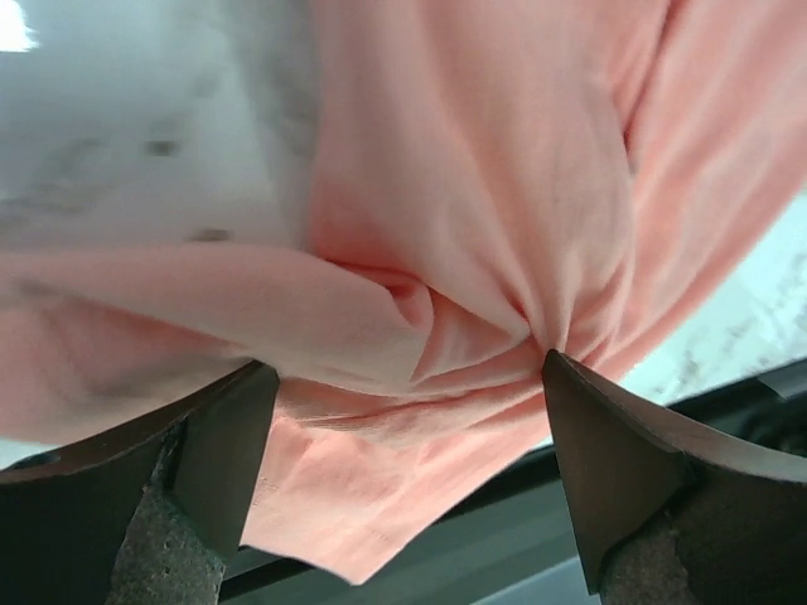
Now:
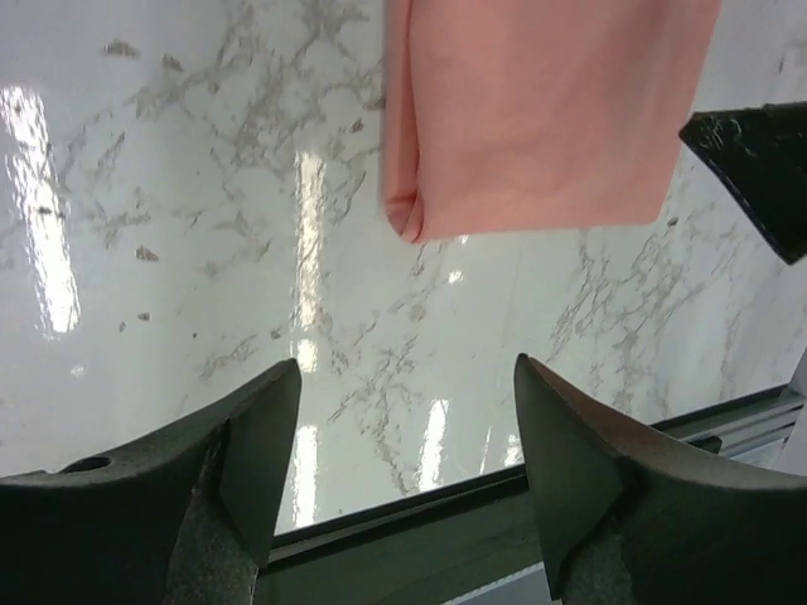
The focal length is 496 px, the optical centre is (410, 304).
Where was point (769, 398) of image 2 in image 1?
out of view
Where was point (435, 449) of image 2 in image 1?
hidden
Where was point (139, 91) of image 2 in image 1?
out of view
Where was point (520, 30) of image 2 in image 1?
out of view
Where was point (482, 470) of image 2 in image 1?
hidden
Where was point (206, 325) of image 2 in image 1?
out of view
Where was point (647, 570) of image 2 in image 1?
on the gripper
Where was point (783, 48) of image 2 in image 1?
out of view
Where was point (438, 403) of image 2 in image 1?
hidden
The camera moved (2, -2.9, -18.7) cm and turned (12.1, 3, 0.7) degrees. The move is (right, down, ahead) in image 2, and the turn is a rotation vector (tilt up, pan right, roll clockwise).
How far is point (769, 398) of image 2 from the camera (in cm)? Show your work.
Same point in image 1: out of view, so can't triangulate
Estimated depth ≈ 66.2 cm
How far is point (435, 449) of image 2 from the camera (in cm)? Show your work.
Same point in image 1: hidden, so can't triangulate
Estimated depth ≈ 39.7 cm
